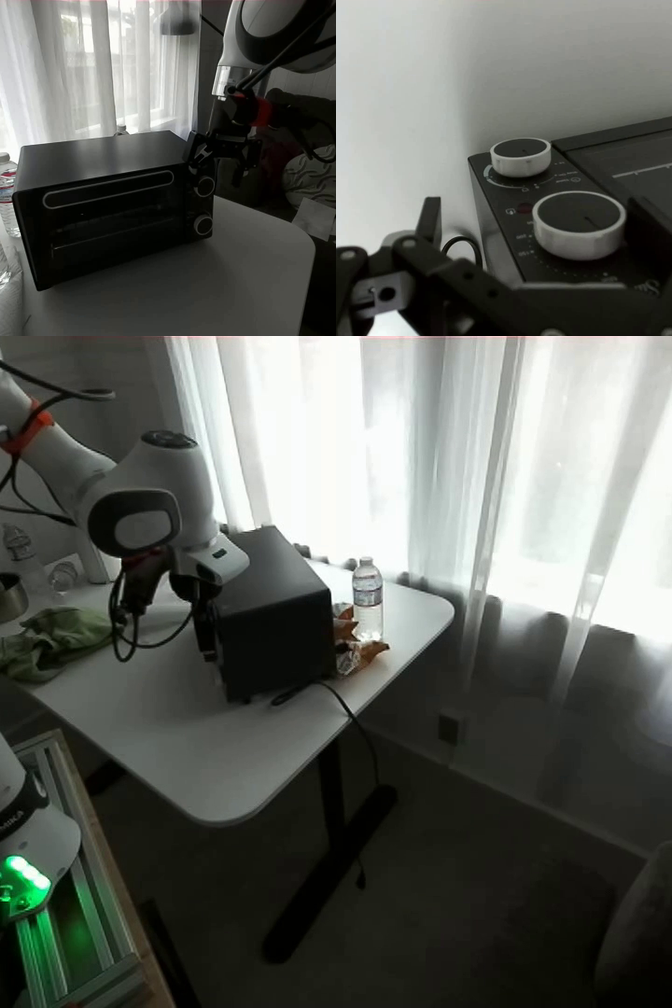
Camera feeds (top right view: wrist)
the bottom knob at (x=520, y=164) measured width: 1.6 in.
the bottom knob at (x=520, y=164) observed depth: 8.8 in.
